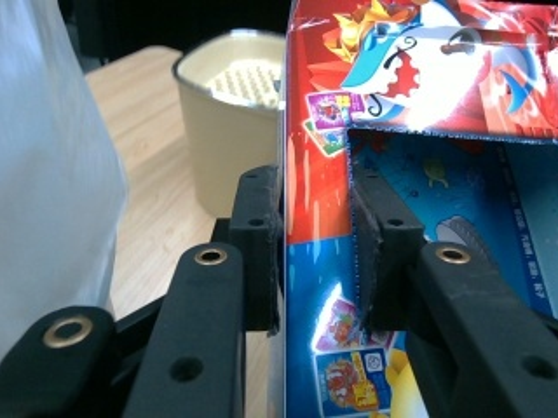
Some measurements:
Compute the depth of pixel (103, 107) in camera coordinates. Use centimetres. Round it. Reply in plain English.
The camera is separated from pixel (103, 107) by 48 centimetres.
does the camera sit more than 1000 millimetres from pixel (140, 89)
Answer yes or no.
No
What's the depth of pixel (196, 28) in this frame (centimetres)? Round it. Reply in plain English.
Seen from the camera, pixel (196, 28) lies at a depth of 137 centimetres.
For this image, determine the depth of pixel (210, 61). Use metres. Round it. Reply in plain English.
Pixel (210, 61) appears at a camera distance of 0.34 metres.
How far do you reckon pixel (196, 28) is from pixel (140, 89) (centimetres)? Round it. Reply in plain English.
As the crow flies, pixel (196, 28) to pixel (140, 89) is 99 centimetres.
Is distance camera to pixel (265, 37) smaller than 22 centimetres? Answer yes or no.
No
